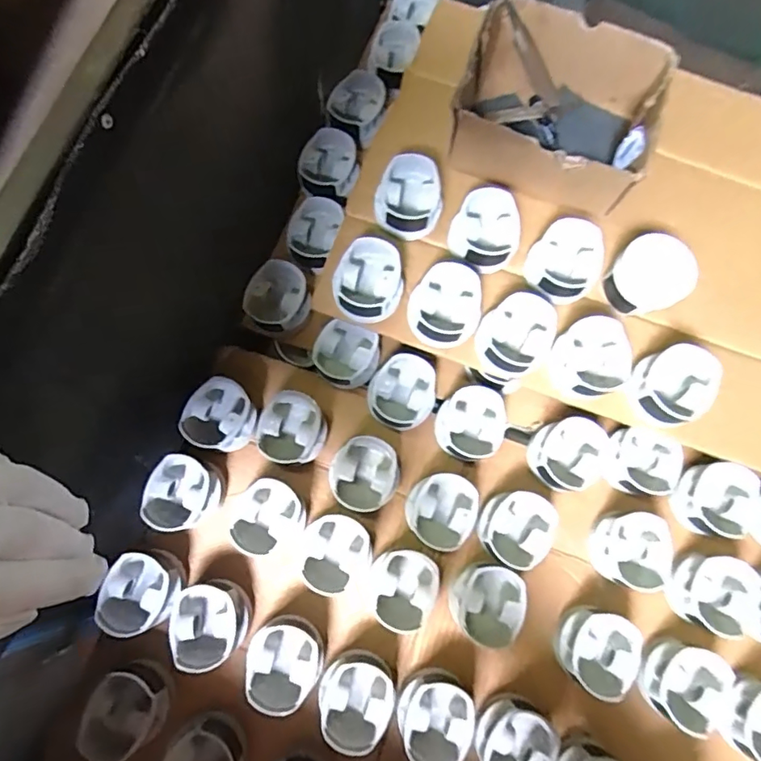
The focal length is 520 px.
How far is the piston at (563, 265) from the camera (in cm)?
56.2
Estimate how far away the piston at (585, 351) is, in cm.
54.0
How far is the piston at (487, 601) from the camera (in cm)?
53.5
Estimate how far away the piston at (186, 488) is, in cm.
55.5
